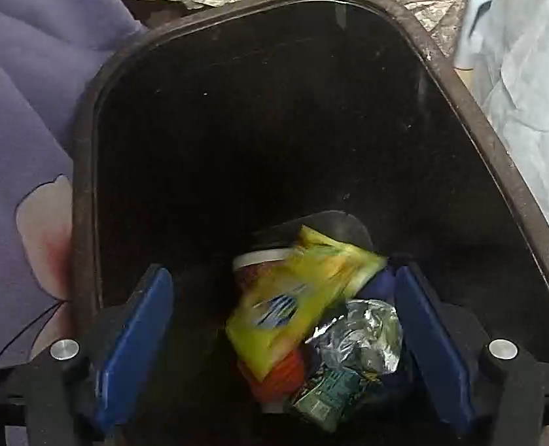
Checking the point at (182, 116) against the point at (78, 377), the farther from the camera turns out to be the point at (182, 116).
Of the point at (31, 278) and the point at (208, 17), the camera is closer to the point at (31, 278).
From where the picture was taken, the point at (502, 261) is about 170mm away.
The point at (358, 167) has a depth from the camera of 368mm.
